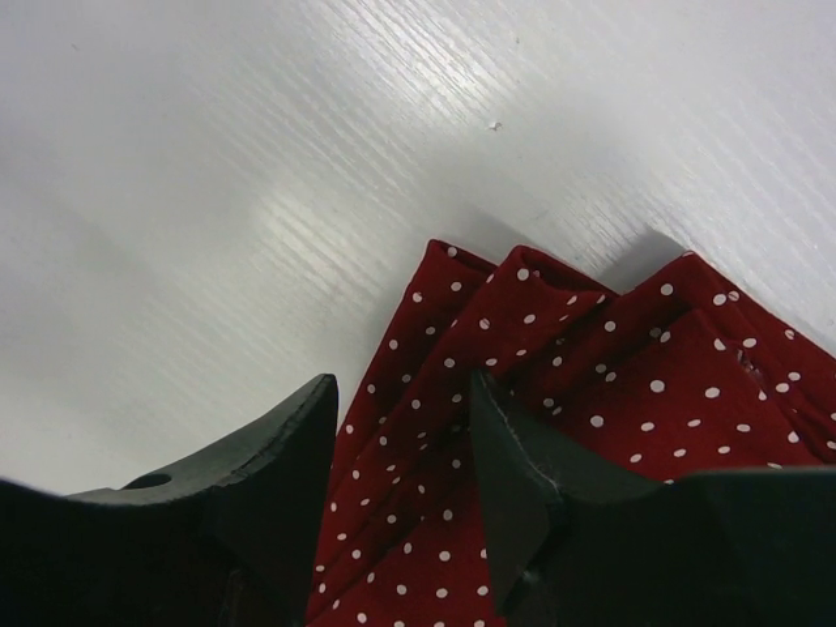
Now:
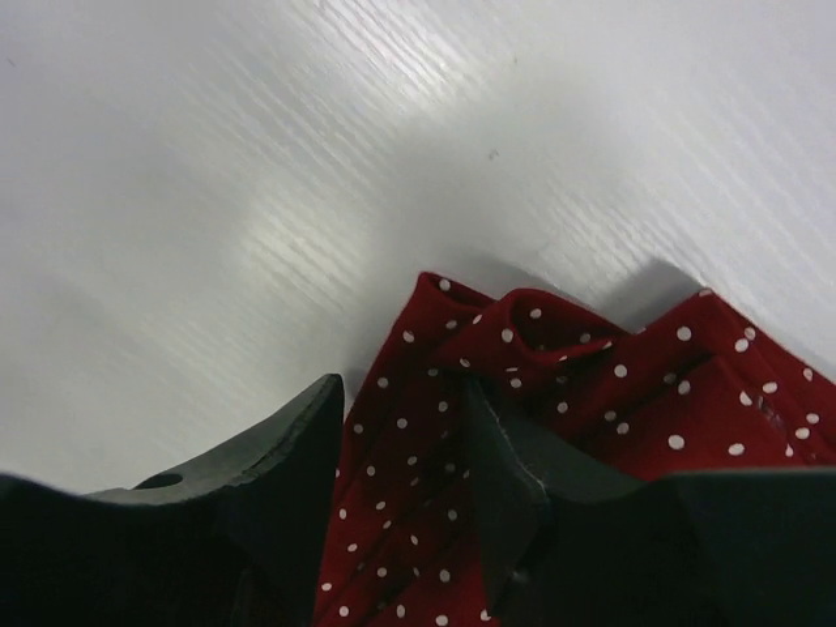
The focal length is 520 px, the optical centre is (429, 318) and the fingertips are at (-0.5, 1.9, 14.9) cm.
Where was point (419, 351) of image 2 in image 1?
[427, 312]
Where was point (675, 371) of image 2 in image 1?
[660, 325]
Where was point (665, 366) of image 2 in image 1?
[649, 318]
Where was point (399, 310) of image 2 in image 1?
[411, 274]
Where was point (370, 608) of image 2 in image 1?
[380, 549]
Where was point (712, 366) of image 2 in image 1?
[691, 317]
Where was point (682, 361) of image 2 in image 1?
[665, 314]
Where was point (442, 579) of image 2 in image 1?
[445, 518]
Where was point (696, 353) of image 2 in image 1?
[678, 306]
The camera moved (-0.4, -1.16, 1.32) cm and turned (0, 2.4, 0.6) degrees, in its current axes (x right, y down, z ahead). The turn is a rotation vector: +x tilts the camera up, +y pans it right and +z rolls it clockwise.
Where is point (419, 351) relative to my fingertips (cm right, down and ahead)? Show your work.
Match in image 1: (427, 312)
Lens distortion: small
With the camera's turn undone = (427, 312) rotated by (0, -2.4, -0.6) degrees = (405, 312)
Parallax in y = 312 − 351 = -39 px
Pixels from centre = 312 − 318 = -6 px
Depth = (focal length × move down − pixels from centre × move ahead) ÷ parallax = (520 × (-1.16) − (-6) × 1.32) ÷ (-39) = (-603.2 − (-7.92)) ÷ (-39) = -595.28 ÷ (-39) = 15.3 cm
Right of the camera = (x − centre x) × depth ÷ focal length = (419 − 429) × 15.3 ÷ 520 = -0.3 cm
Down from the camera = (y − centre y) × depth ÷ focal length = (351 − 318) × 15.3 ÷ 520 = 1.0 cm
From the fingertips = (right, down, depth) − fingertips = (-0.3, 1.0, 15.3) − (-0.5, 1.9, 14.9) = (0.2, -0.9, 0.4) cm
If I closed now, would that point be between the fingertips? maybe
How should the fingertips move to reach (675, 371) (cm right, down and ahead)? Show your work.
Match in image 1: (660, 325)
Lens distortion: small
With the camera's turn undone = (660, 325) rotated by (0, -2.4, -0.6) degrees = (634, 323)
Parallax in y = 323 − 371 = -48 px
Pixels from centre = 323 − 318 = 5 px
Depth = (focal length × move down − pixels from centre × move ahead) ÷ parallax = (520 × (-1.16) − 5 × 1.32) ÷ (-48) = (-603.2 − 6.6) ÷ (-48) = -609.8 ÷ (-48) = 12.7 cm
Right of the camera = (x − centre x) × depth ÷ focal length = (675 − 429) × 12.7 ÷ 520 = 6.0 cm
Down from the camera = (y − centre y) × depth ÷ focal length = (371 − 318) × 12.7 ÷ 520 = 1.3 cm
From the fingertips = (right, down, depth) − fingertips = (6.0, 1.3, 12.7) − (-0.5, 1.9, 14.9) = (6.5, -0.6, -2.2) cm
If I closed now, would that point be between the fingertips? no
